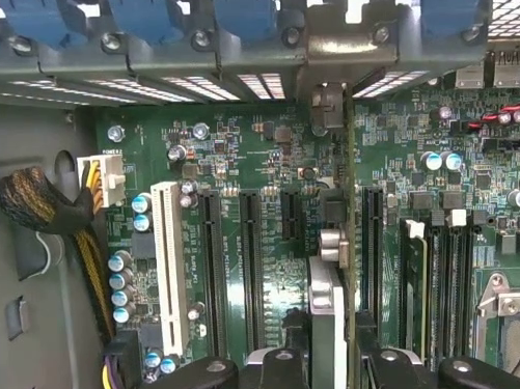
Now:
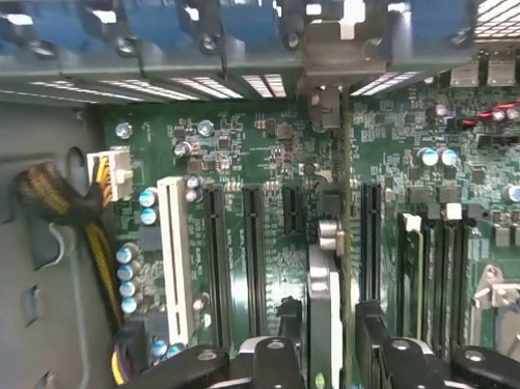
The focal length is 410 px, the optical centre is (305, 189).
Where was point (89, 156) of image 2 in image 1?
[79, 160]
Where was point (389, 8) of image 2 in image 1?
[397, 2]
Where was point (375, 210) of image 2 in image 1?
[377, 216]
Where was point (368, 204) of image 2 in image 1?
[370, 210]
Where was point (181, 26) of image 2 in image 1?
[170, 20]
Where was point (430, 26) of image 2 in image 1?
[441, 20]
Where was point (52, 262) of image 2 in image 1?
[39, 272]
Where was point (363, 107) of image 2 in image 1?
[365, 109]
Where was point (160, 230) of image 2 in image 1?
[153, 237]
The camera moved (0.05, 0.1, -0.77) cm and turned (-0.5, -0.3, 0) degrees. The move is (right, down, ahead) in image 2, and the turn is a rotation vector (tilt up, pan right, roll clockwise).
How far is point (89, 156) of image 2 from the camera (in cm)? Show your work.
Same point in image 1: (79, 160)
Lens distortion: small
With the camera's turn undone = (79, 160) rotated by (0.5, 0.3, 0) degrees = (82, 156)
Shift in x = 82 - 89 = -7 px, too small to triangulate
Depth ~ 19.1 cm
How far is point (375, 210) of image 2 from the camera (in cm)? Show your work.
Same point in image 1: (377, 216)
Lens distortion: small
With the camera's turn undone = (377, 216) rotated by (0.5, 0.3, 0) degrees = (379, 212)
Shift in x = 379 - 375 = 4 px, too small to triangulate
Depth ~ 21.3 cm
